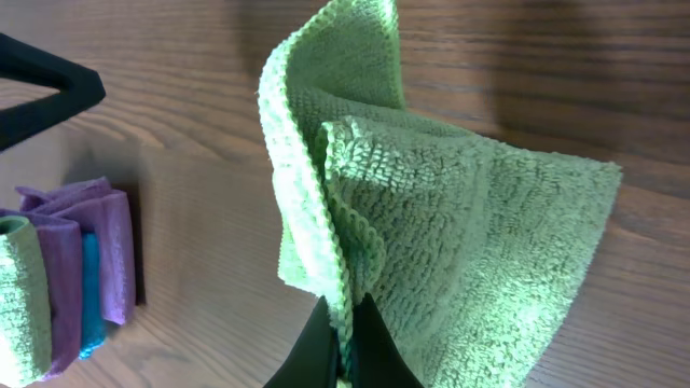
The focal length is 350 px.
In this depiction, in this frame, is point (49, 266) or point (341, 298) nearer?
point (341, 298)

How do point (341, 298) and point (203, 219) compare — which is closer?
point (341, 298)

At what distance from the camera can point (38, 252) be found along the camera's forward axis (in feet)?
0.91

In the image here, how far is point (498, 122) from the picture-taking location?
0.19m

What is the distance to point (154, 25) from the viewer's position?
32.3cm

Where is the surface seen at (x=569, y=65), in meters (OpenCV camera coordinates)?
(0.112, -0.063, 0.170)

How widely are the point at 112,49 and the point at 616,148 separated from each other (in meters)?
0.43

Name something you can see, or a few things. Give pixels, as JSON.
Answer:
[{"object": "cloth", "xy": [473, 248]}]

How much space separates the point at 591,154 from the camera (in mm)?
166

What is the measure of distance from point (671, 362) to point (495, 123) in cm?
13.3

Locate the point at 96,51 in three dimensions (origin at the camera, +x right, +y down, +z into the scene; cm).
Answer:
(-26.2, -15.1, 37.0)

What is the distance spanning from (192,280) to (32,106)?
18.7 cm

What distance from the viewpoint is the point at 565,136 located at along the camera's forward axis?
0.17 metres

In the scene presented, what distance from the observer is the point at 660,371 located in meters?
0.16

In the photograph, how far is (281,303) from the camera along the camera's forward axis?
0.26 m

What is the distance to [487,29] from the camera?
0.19 meters

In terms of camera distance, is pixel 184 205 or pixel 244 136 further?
pixel 184 205

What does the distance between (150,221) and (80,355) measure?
149 millimetres
